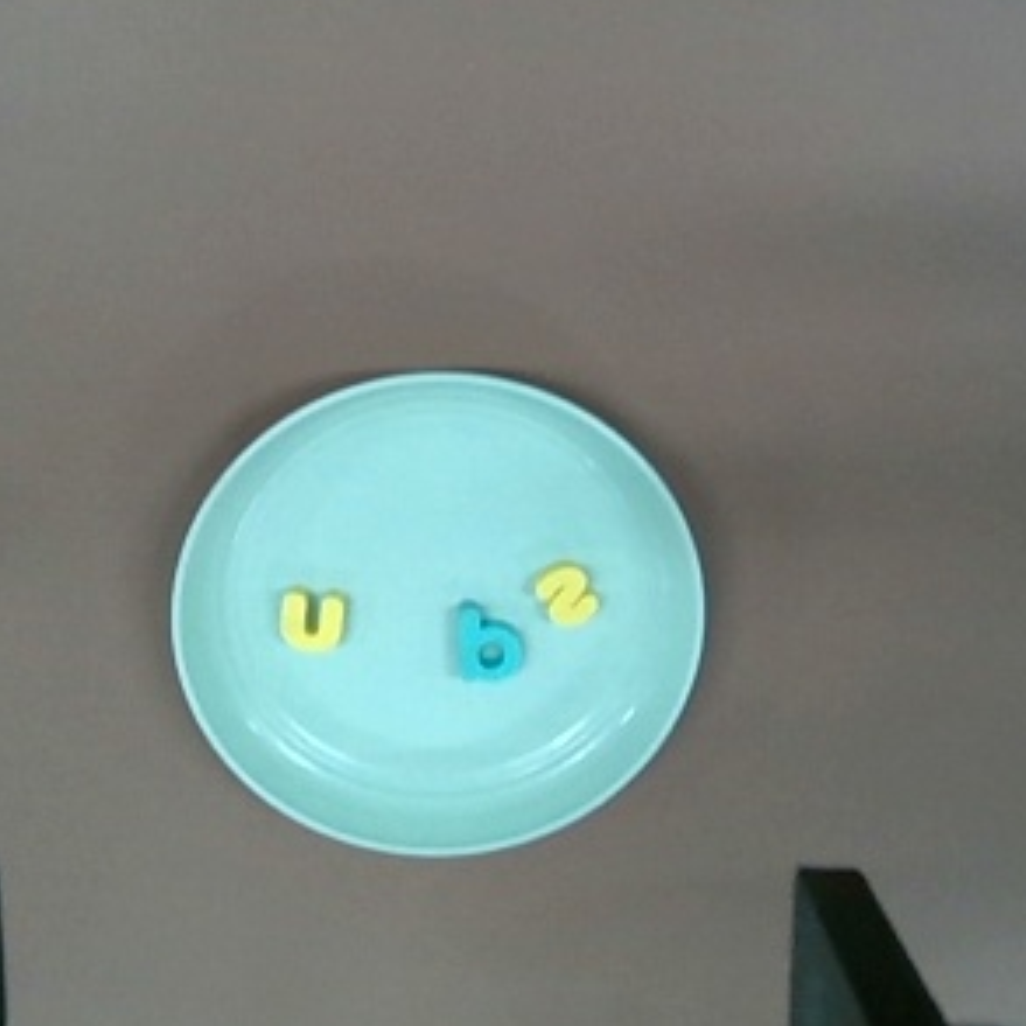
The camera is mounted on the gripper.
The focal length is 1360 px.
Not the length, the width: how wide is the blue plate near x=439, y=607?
19.7 cm
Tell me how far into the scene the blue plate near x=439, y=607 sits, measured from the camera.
52.4 cm
